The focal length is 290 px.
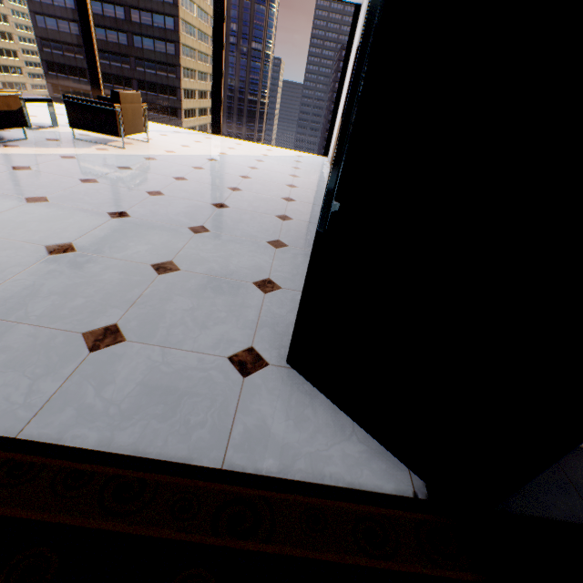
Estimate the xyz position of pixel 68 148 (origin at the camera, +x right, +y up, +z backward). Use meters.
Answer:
(-3.28, 2.11, -4.29)

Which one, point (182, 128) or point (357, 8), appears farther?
point (182, 128)

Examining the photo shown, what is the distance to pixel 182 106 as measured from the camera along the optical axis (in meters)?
57.9

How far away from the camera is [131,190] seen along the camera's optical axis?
10.8 ft

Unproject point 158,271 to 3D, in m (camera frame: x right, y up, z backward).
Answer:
(-0.95, 0.15, -2.08)

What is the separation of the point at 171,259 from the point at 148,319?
712 millimetres

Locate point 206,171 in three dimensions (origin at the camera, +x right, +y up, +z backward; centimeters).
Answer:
(-132, 185, -450)

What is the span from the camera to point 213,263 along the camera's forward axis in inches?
90.0

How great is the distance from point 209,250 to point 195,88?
76.7 m

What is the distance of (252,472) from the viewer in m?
1.09

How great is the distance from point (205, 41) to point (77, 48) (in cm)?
2477

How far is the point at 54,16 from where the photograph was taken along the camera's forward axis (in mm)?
51469

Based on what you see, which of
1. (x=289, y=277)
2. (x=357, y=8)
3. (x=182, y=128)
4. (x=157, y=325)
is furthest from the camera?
(x=182, y=128)

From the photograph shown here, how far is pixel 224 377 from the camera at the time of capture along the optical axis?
56.1 inches

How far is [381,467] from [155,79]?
73100mm

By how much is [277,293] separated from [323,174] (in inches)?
177

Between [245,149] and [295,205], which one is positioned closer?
[295,205]

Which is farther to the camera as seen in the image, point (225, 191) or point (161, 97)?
point (161, 97)

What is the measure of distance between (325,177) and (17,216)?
467 cm

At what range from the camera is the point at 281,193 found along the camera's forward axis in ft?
13.9

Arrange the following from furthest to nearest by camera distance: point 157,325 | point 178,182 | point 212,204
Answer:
point 178,182, point 212,204, point 157,325

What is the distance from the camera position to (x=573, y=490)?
1250 mm

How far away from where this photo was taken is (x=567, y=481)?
1.28 metres
